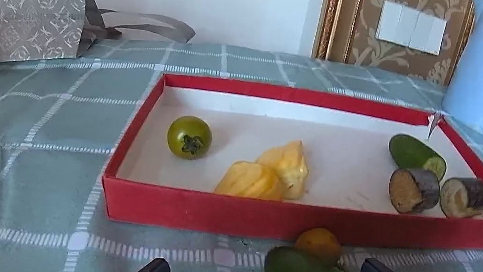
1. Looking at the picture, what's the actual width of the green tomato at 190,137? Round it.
That'd be about 3 centimeters.
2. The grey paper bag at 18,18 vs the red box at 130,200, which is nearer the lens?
The red box sits closer.
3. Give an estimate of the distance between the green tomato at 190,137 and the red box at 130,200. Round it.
Somewhere around 8 centimeters.
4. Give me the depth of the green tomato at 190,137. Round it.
Approximately 25 centimeters.
